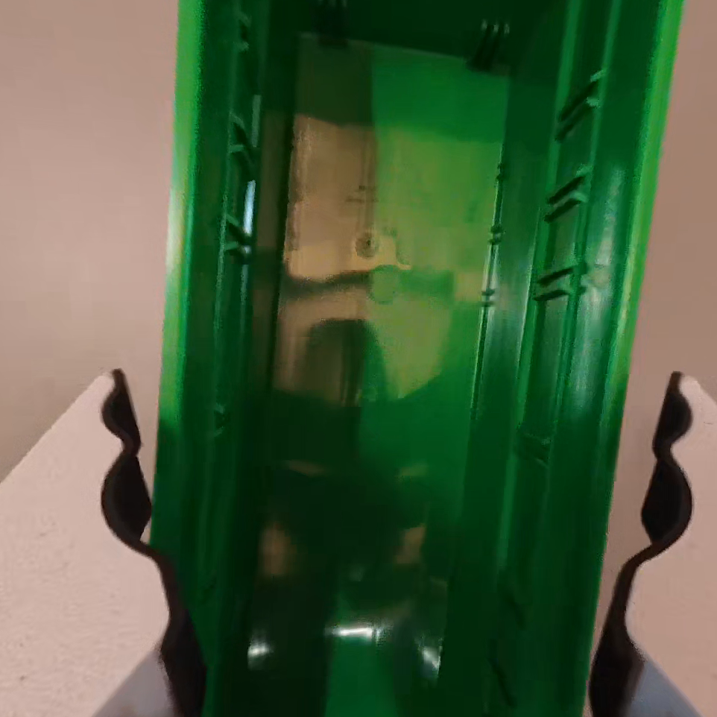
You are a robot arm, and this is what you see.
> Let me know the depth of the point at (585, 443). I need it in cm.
13.6 cm
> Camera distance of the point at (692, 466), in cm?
9.1 cm
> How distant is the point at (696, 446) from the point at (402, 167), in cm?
15.3 cm
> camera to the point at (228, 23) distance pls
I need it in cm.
14.1 cm
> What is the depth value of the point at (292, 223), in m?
0.217 m
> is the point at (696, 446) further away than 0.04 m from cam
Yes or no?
yes
